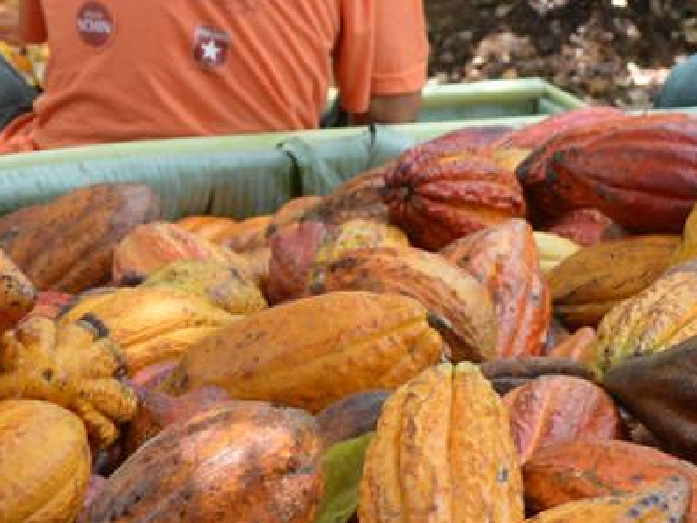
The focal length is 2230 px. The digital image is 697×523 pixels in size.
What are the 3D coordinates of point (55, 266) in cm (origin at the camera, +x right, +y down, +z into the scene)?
(-32, 1, 238)

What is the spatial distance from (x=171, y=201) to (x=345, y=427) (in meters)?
1.18

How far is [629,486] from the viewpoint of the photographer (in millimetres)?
1587

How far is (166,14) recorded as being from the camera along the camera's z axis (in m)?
3.47

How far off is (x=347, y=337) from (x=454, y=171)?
54 cm

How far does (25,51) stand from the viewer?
17.2 feet

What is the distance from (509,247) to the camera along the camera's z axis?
2.16 meters

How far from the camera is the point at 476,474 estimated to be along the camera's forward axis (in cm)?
159

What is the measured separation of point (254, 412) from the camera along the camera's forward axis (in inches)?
63.3

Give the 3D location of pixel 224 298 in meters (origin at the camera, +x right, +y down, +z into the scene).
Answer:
(-0.12, 0.04, 2.17)

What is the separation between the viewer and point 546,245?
2.33 m

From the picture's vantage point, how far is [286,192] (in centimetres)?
300

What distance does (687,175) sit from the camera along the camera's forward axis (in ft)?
7.50

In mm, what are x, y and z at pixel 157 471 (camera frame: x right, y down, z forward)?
(-133, 145, 1544)
